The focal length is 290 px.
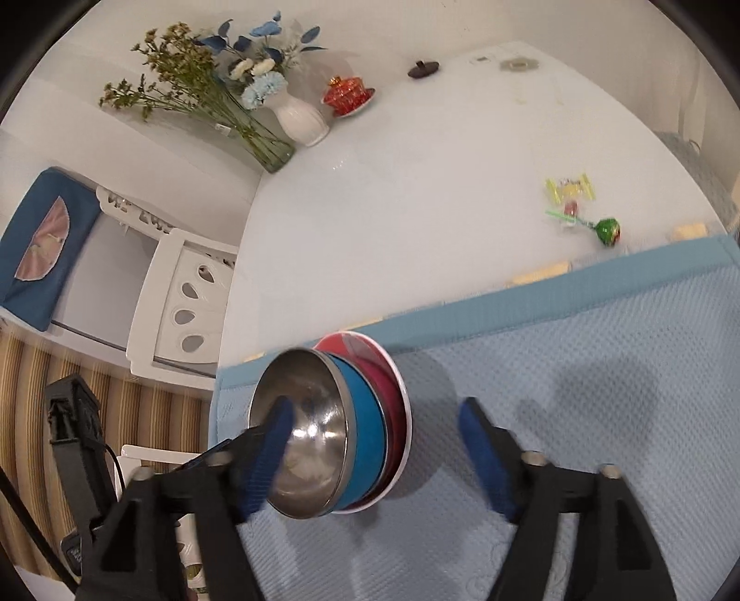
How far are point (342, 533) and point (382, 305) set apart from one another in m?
0.25

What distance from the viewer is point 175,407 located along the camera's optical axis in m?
1.31

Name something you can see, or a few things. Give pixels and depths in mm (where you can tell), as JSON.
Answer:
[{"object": "red lidded cup", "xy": [347, 94], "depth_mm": 453}, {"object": "light blue mat", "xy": [601, 370], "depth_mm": 165}, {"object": "white vase", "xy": [301, 120], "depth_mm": 494}, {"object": "steel-lined blue bowl", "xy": [323, 435]}]

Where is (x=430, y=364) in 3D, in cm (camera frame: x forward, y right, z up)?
(24.8, 5.2, -3.4)

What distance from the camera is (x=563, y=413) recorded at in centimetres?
17.4

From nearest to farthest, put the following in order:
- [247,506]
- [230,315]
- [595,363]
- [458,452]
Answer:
1. [247,506]
2. [595,363]
3. [458,452]
4. [230,315]

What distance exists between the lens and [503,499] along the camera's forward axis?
0.211 feet

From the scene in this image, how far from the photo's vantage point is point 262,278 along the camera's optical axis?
0.46 m

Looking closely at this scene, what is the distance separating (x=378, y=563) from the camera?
205mm

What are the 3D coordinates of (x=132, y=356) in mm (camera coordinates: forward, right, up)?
(401, -460, -59)

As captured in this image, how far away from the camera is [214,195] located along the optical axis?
58.4 cm

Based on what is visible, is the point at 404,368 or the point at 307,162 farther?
the point at 307,162

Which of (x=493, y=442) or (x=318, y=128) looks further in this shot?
(x=318, y=128)

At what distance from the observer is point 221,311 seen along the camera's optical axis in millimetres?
575

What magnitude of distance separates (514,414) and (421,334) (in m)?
0.11

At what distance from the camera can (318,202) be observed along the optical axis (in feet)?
1.46

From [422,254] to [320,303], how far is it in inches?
5.61

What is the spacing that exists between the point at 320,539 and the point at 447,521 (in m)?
0.15
